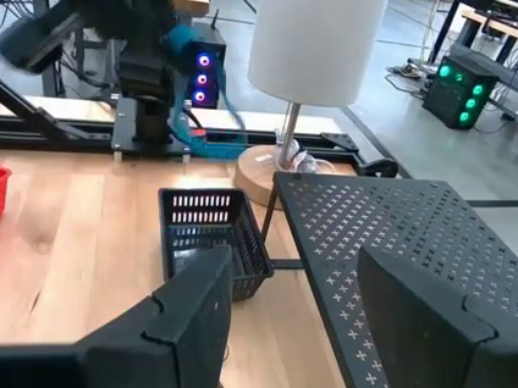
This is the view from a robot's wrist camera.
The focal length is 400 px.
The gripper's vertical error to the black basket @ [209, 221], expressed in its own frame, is 16 cm down.
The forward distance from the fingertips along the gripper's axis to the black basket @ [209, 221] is 39 cm.
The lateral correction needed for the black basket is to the left.
